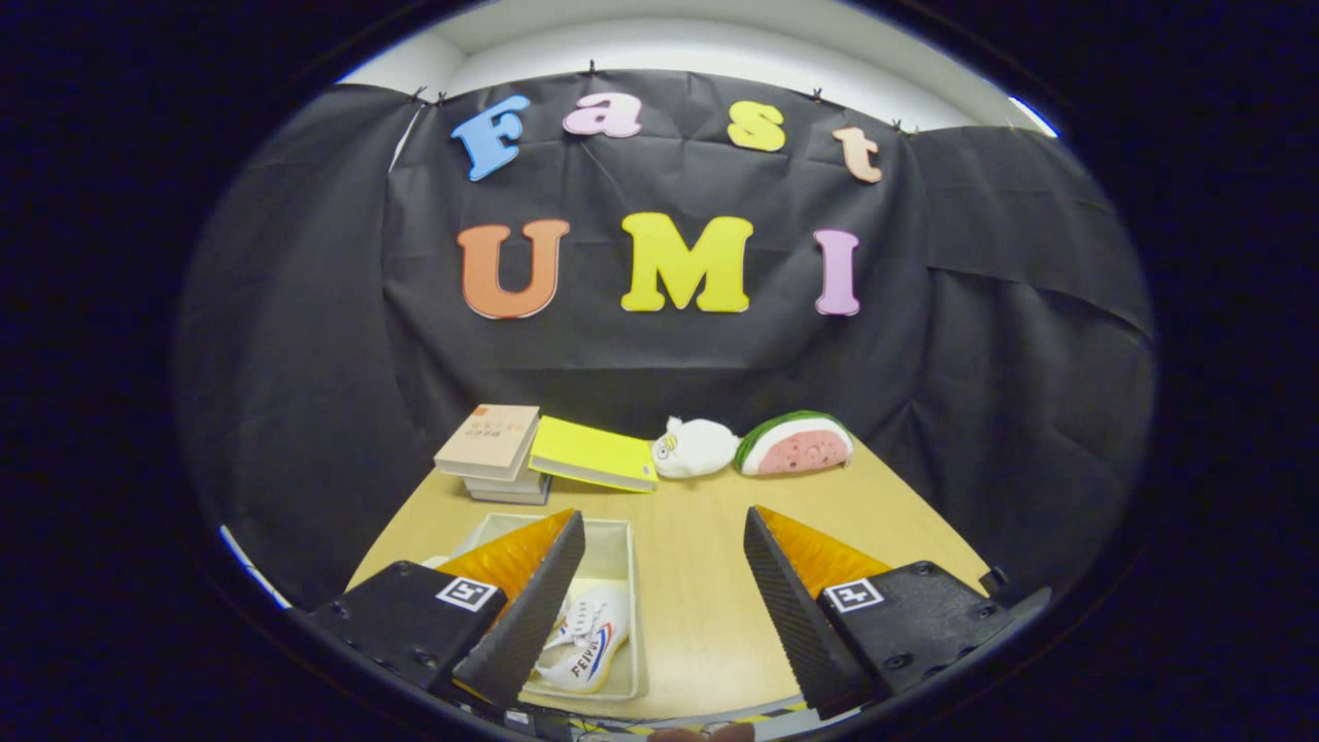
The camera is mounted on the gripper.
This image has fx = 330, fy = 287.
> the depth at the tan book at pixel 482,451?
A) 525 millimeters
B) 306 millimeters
A)
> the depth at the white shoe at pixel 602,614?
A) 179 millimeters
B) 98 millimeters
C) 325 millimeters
C)
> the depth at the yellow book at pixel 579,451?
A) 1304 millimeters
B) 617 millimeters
B)
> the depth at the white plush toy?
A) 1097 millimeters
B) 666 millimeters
B)
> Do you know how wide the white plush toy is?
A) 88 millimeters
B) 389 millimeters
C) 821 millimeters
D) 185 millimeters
D)
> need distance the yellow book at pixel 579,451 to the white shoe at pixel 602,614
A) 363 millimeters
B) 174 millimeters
A)
